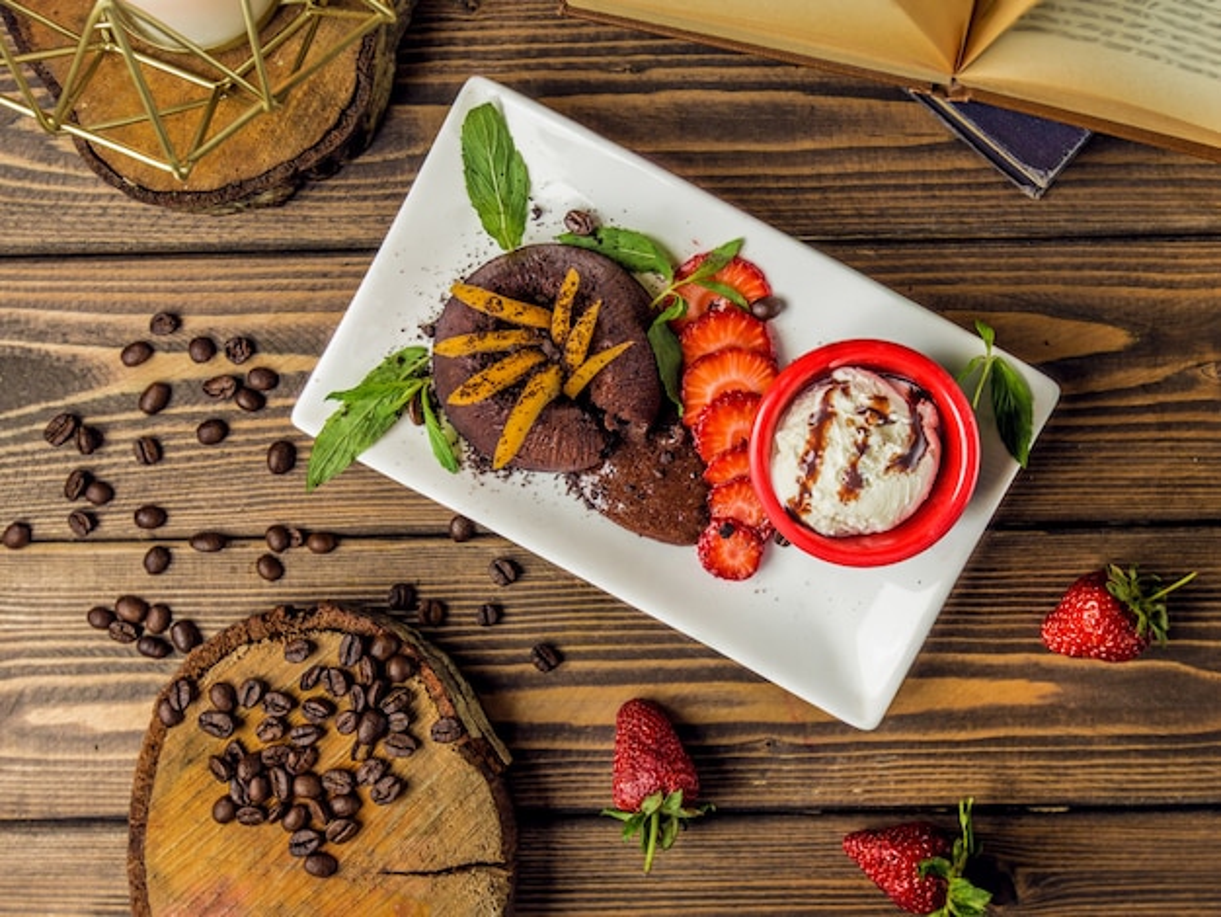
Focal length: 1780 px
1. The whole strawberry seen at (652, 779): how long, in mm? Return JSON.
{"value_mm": 60}
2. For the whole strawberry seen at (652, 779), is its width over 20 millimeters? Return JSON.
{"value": true}
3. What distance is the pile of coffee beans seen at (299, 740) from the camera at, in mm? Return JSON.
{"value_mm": 642}
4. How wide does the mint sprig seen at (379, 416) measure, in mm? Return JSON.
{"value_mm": 44}
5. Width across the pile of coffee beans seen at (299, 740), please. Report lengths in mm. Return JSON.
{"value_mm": 89}
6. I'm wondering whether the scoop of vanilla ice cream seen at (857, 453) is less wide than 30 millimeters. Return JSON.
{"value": false}
